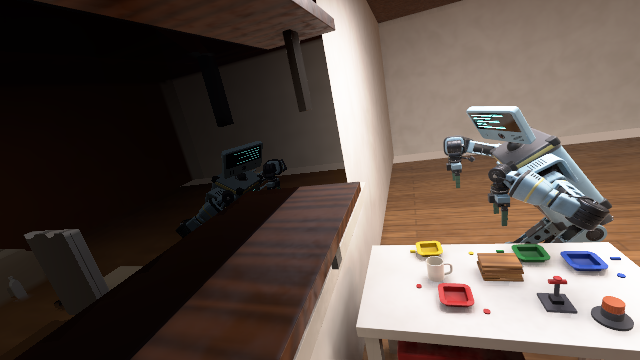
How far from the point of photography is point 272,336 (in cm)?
34.1

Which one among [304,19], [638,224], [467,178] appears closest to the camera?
[304,19]

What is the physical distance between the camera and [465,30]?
5.247 m

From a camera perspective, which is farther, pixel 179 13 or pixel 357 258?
pixel 357 258

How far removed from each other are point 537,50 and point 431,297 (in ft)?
19.516

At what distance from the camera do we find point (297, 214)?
2.267 ft

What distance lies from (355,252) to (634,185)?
11.847 ft

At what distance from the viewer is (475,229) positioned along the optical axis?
9.621ft

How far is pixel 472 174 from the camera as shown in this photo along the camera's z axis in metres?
4.418

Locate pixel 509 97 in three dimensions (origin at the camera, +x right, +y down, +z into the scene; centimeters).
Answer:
(370.6, -161.3, 540.4)

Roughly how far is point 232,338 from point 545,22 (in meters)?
6.802

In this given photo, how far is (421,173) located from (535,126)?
104.67 inches

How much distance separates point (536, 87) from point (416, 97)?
7.040 feet

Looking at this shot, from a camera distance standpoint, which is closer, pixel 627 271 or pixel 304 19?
pixel 304 19

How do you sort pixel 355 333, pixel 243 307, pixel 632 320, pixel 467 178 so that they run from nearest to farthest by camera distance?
pixel 243 307 → pixel 632 320 → pixel 355 333 → pixel 467 178

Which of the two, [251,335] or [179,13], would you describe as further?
[179,13]

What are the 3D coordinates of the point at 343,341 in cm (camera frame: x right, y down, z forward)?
(12.2, 83.9, 143.6)

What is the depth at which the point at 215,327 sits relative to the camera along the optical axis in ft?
1.230

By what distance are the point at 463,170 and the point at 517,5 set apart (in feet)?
10.331

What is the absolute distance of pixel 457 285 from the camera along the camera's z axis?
1.173m

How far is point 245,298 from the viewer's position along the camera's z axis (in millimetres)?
421

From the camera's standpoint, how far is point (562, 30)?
15.935 feet

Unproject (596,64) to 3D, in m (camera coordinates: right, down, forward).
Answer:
(4.883, -2.040, 4.880)
